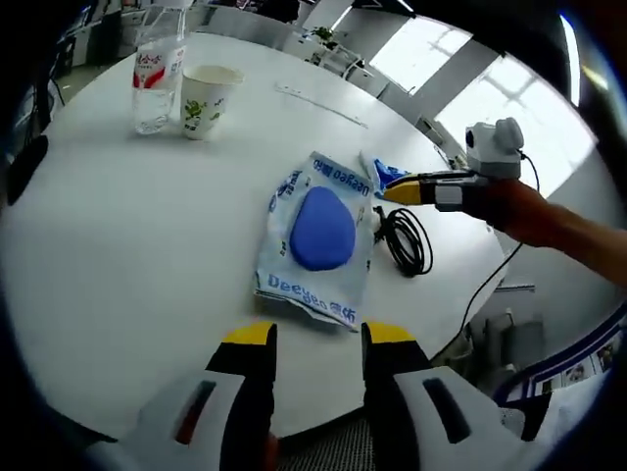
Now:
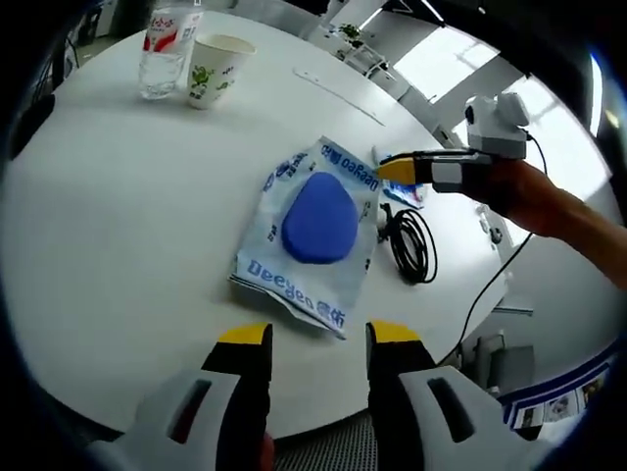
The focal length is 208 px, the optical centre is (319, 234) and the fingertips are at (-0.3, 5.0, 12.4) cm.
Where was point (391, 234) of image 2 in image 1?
[386, 233]
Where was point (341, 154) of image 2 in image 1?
[332, 167]
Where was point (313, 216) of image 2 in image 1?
[316, 228]
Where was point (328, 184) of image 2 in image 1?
[325, 197]
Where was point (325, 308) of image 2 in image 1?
[337, 307]
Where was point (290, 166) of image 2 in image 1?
[288, 185]
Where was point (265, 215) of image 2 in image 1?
[274, 233]
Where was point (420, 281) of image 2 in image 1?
[418, 272]
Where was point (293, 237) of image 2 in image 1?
[301, 250]
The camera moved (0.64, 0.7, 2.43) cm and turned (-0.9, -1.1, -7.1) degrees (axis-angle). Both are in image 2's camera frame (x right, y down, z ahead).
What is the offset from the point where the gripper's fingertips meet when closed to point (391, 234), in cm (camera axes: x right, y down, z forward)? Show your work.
In image 1: (386, 233)
Lens distortion: small
With the camera's turn undone = (386, 233) rotated by (0.9, 1.1, 7.1) degrees = (390, 238)
Shift in y = 238 - 234 = 4 px, too small to triangulate
Depth by eye ~ 25.0 cm
Right of the camera ~ 9.0 cm
Down from the camera ~ 0.0 cm
Offset = (right, down, depth) - fingertips = (9.0, 0.0, 25.0) - (-0.3, 5.0, 12.4) = (9.3, -5.0, 12.6) cm
If I closed now, would that point be between the fingertips? no
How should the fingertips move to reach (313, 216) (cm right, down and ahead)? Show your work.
In image 1: (316, 228)
Lens distortion: small
With the camera's turn undone = (316, 228) rotated by (0.9, 1.1, 7.1) degrees = (321, 225)
Shift in y = 225 - 216 = 9 px, too small to triangulate
Depth by eye ~ 18.8 cm
Right of the camera = (x - centre x) * depth / focal length = (313 - 319) * 18.8 / 208 = -0.5 cm
Down from the camera = (y - centre y) * depth / focal length = (216 - 234) * 18.8 / 208 = -1.6 cm
Offset = (right, down, depth) - fingertips = (-0.5, -1.6, 18.8) - (-0.3, 5.0, 12.4) = (-0.2, -6.6, 6.4) cm
If I closed now, would that point be between the fingertips? no
